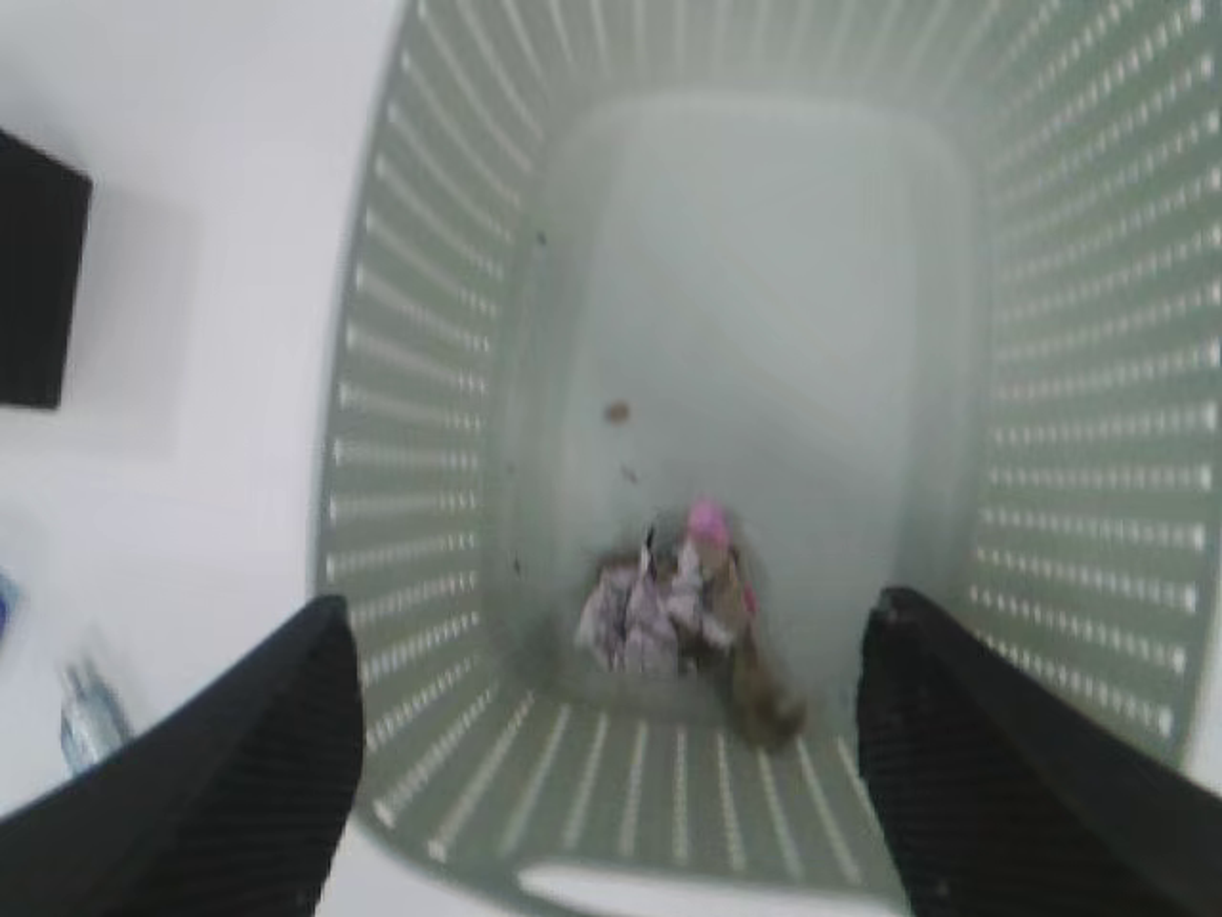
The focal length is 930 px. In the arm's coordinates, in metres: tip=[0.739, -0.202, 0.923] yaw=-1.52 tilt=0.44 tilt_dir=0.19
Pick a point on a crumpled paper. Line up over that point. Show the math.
Crumpled paper: at (669, 604)
Spot straight below the gripper: (629, 524)
Offset right in the picture ~ 0.010 m
Offset up in the picture ~ -0.020 m
Picture right, in the arm's axes = (cos(yaw), sin(yaw)) = (cos(-1.52), sin(-1.52)) = (0.051, -0.999)
Picture up, in the arm's axes = (-sin(yaw), cos(yaw)) = (0.999, 0.051)
Move = offset right * picture right + offset up * picture up = 0.010 * (0.051, -0.999) + (-0.020) * (0.999, 0.051) = (-0.019, -0.011) m
Goal = tip + move = (0.739, -0.202) + (-0.019, -0.011) = (0.720, -0.213) m
Length of the move = sqrt((-0.019)**2 + (-0.011)**2) = 0.022 m
Lined up already (within 0.02 m)? 0.022 >= 0.02, so no
